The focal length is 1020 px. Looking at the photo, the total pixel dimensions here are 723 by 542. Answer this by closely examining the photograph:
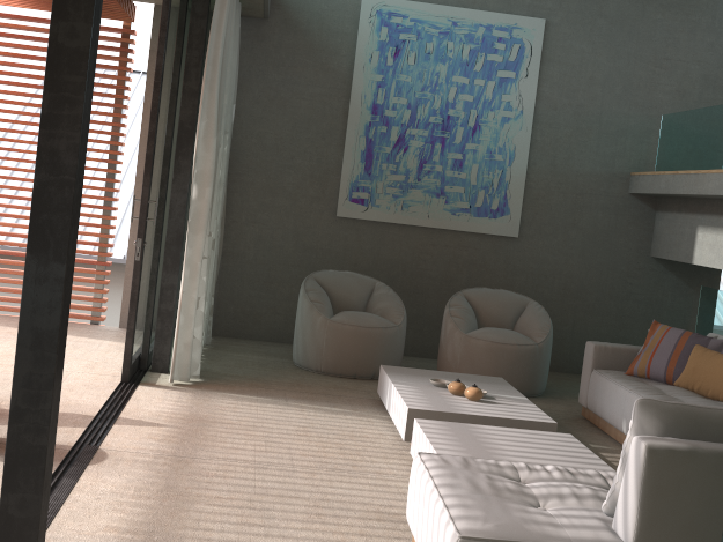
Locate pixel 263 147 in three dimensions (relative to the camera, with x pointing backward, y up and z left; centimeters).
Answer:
(-936, 114, 90)

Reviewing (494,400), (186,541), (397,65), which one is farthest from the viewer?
(397,65)

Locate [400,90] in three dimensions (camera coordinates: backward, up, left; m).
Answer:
(-9.39, 1.67, -0.36)

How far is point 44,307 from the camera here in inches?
118

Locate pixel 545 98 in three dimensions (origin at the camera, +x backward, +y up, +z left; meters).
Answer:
(-9.56, 1.62, -1.72)

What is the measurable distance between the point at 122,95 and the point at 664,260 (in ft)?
17.5

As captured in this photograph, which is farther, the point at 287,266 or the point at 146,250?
the point at 287,266

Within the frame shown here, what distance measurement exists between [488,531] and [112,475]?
211 cm

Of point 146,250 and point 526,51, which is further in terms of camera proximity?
point 526,51

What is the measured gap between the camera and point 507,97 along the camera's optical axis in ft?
31.2

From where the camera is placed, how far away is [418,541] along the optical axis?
158 inches

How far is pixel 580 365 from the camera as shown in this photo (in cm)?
980

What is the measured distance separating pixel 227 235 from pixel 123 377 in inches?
107

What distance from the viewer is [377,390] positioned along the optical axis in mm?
7437

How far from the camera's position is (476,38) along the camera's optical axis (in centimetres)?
942

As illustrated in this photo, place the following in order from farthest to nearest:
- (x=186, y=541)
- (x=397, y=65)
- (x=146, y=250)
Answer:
(x=397, y=65), (x=146, y=250), (x=186, y=541)

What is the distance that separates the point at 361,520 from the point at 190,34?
402 centimetres

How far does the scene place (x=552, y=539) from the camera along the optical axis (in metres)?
3.48

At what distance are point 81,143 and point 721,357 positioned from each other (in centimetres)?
514

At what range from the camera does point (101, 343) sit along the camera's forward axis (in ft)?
27.7

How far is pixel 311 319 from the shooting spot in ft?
26.9

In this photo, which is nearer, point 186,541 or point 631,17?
point 186,541

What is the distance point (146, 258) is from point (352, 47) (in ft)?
10.4
